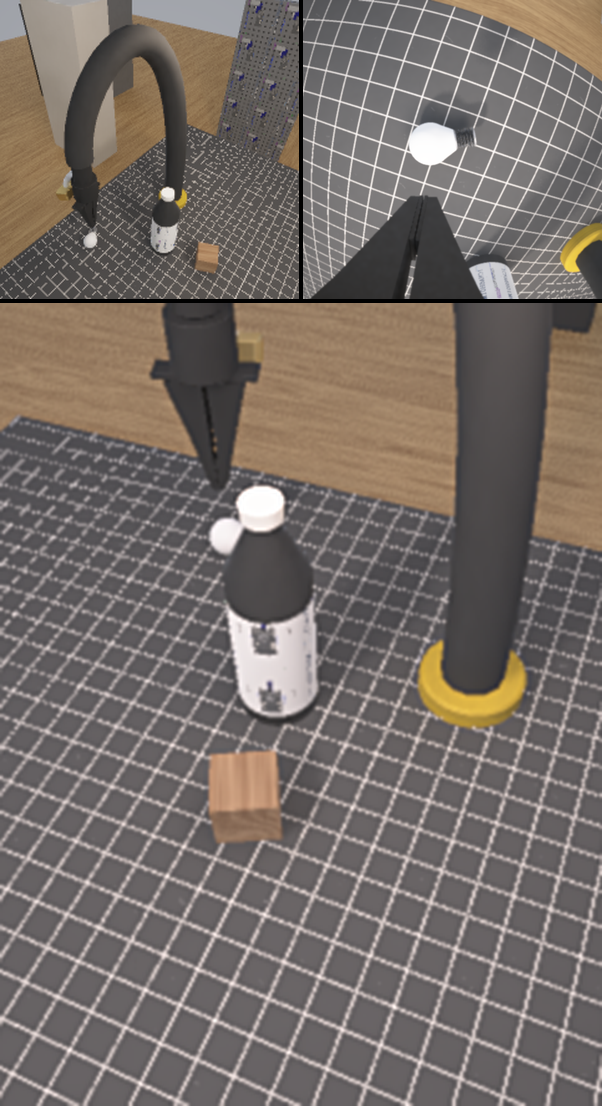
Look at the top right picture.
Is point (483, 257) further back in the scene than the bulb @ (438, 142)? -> Yep.
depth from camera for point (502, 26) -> 15.1 cm.
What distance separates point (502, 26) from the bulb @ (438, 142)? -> 12.4 cm.
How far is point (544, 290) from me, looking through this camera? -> 26.2 cm.
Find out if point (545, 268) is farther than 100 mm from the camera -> Yep.
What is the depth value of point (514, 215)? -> 20.6 cm.
